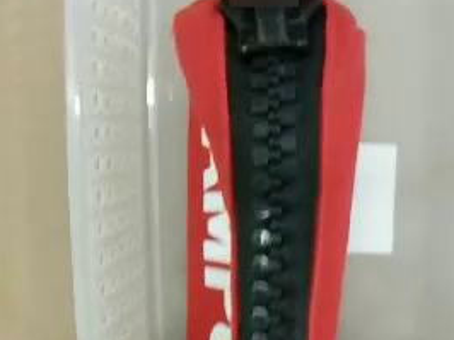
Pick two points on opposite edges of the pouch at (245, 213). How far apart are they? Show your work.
True size ~ 5.6 cm
Edges: (186, 213), (349, 213)
Size in pixels = 349 - 186 = 163 px
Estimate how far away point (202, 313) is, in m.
0.216
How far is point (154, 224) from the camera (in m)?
0.289
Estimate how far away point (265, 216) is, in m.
0.182
